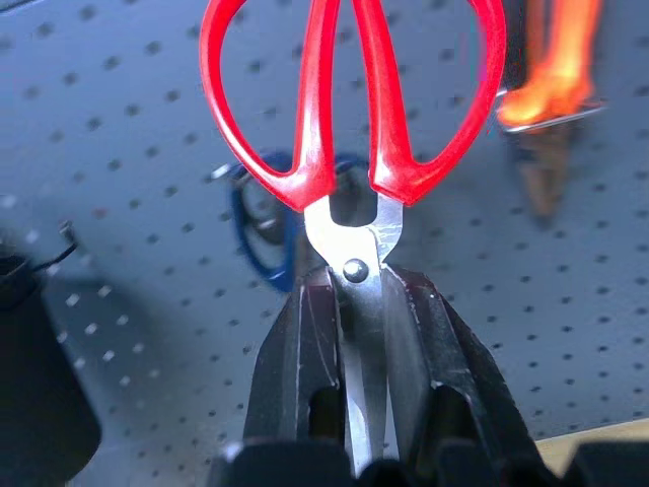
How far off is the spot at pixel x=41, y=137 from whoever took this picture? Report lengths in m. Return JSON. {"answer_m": 0.22}
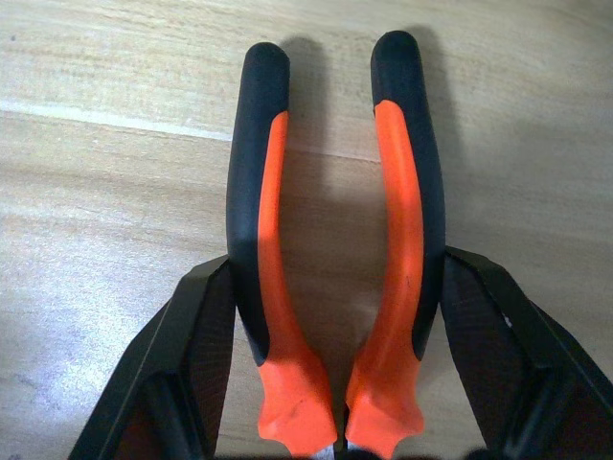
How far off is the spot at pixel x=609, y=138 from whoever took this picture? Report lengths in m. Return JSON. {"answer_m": 0.11}
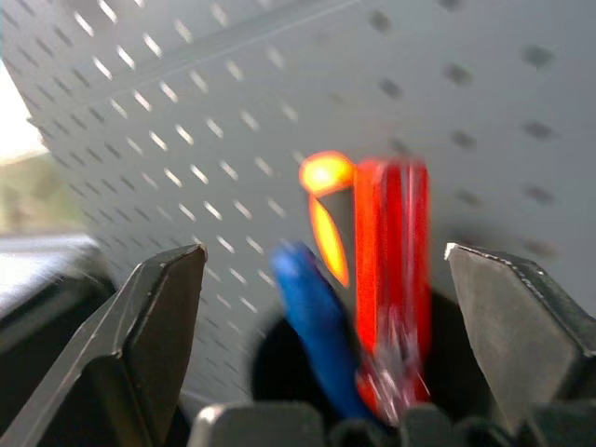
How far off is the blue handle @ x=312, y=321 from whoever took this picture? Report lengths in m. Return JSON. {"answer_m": 0.15}
